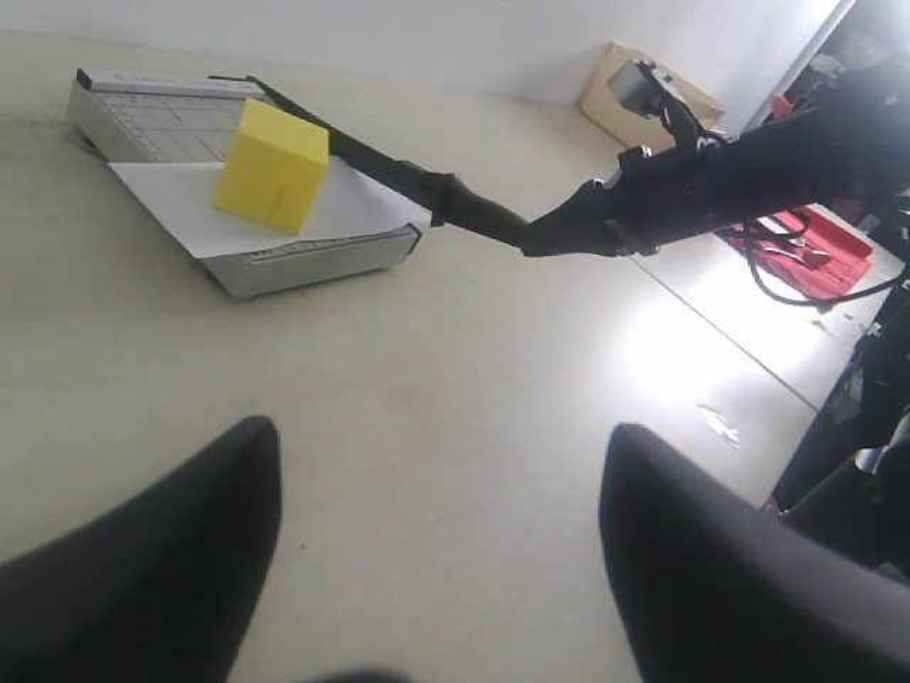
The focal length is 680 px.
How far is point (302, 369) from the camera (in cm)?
44.4
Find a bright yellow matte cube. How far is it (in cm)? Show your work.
Pixel: (276, 167)
Opposite edges: (257, 220), (293, 117)
Apparent size = sqrt((293 - 257)^2 + (220 - 117)^2) = 109 px
Real size ≈ 7.8 cm
Depth = focal length * real size / apparent size = 680 * 7.8 / 109 = 48.7 cm
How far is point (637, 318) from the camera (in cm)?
75.1
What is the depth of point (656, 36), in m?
1.449
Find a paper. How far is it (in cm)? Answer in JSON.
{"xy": [351, 207], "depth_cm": 55.7}
